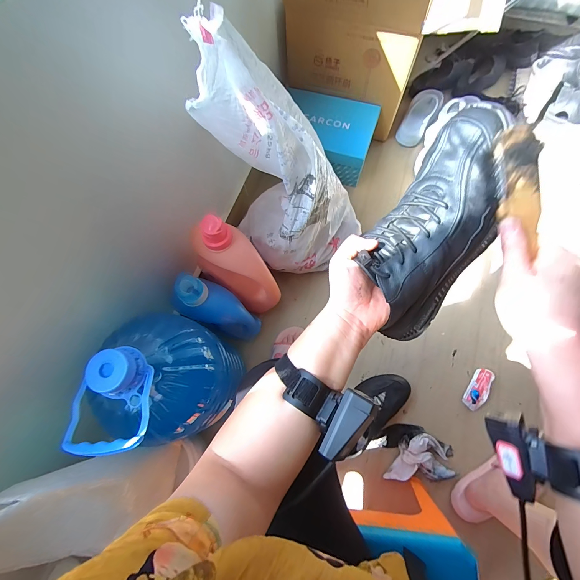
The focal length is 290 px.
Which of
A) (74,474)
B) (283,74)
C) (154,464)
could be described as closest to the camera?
(74,474)

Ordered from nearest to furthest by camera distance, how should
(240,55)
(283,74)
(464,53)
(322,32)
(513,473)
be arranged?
1. (513,473)
2. (240,55)
3. (322,32)
4. (283,74)
5. (464,53)

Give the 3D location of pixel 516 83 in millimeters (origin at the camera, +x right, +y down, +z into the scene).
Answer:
(937, -852, 1189)

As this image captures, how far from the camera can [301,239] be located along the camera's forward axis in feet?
2.307

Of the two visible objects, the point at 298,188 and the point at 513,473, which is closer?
the point at 513,473

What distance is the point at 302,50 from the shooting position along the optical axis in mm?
926

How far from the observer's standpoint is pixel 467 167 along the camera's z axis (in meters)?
0.282

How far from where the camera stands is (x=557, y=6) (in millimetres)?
1128

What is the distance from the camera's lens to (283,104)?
2.149 ft

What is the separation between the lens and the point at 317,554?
23.9 centimetres

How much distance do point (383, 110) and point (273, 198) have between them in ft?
1.930

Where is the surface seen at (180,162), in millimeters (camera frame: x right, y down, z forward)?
(-274, -321, 721)

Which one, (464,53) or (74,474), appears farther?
(464,53)

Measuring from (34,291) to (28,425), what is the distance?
0.409 m

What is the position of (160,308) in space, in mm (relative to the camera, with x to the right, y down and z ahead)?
(-352, 52, 784)

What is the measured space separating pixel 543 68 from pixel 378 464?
1.546 m

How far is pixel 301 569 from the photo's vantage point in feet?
0.710

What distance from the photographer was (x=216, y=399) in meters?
0.526

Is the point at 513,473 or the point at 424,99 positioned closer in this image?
the point at 513,473

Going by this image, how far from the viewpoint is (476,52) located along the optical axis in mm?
1250

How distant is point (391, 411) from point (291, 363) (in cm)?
55.6

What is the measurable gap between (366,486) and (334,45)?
1.266 m

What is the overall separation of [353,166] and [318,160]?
437mm
